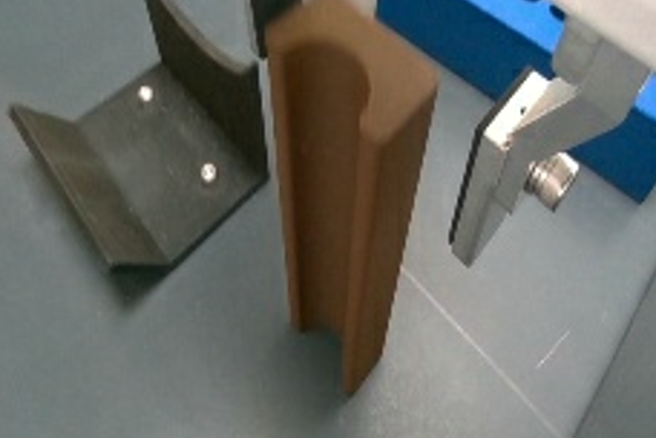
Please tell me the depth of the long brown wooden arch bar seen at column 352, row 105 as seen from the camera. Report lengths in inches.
5.6 in
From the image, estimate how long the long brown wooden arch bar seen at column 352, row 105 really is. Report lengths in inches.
5.8 in
